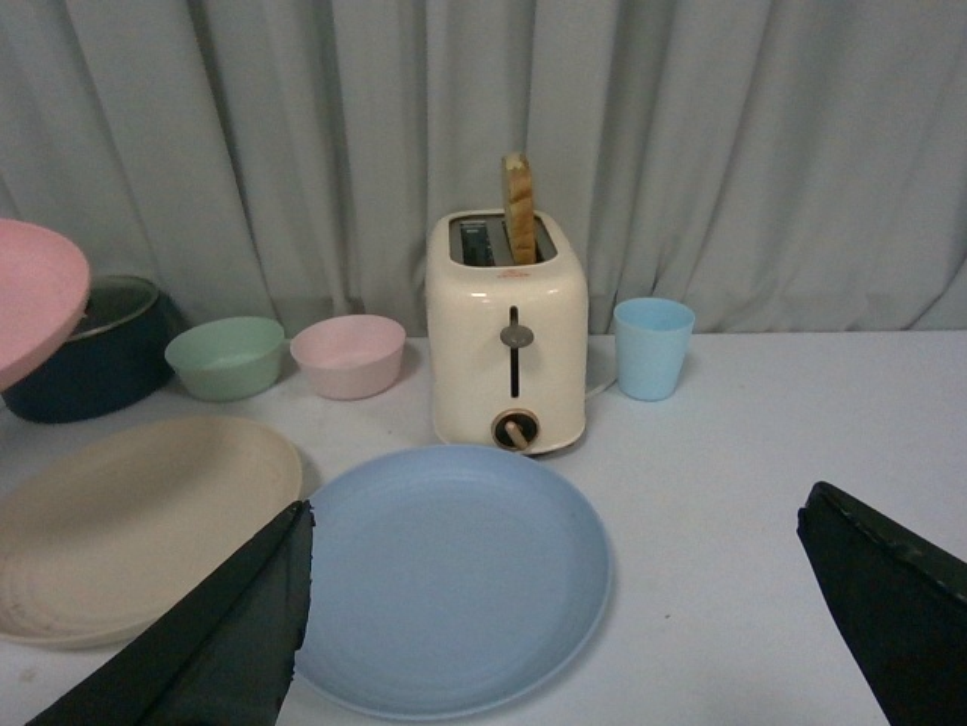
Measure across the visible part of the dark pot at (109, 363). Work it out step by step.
Actual size ~ 15.9 cm
Edge pixels: (56, 422), (160, 294)
Size in the image = sqrt((160 - 56)**2 + (422 - 294)**2) = 165 px
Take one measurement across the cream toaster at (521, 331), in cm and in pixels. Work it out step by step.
Actual size ~ 12.6 cm
Edge pixels: (428, 331), (586, 331)
Size in the image = 586 - 428 = 158 px
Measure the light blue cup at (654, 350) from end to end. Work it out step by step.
Actual size ~ 10.3 cm
Edge pixels: (654, 298), (654, 400)
Size in the image = 400 - 298 = 102 px
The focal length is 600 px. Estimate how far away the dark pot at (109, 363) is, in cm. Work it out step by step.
Depth = focal length * actual size / size in the image = 600 * 15.9 / 165 = 57.8 cm
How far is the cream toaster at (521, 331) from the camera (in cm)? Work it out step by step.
Depth = focal length * actual size / size in the image = 600 * 12.6 / 158 = 47.8 cm
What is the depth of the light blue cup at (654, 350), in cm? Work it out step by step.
Depth = focal length * actual size / size in the image = 600 * 10.3 / 102 = 60.6 cm
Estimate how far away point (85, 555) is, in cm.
43.1
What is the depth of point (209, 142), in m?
0.577
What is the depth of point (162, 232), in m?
0.626
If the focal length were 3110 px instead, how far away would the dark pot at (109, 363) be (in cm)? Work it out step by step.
Depth = focal length * actual size / size in the image = 3110 * 15.9 / 165 = 299.7 cm
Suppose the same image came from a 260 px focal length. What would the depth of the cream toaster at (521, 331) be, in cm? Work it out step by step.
Depth = focal length * actual size / size in the image = 260 * 12.6 / 158 = 20.7 cm
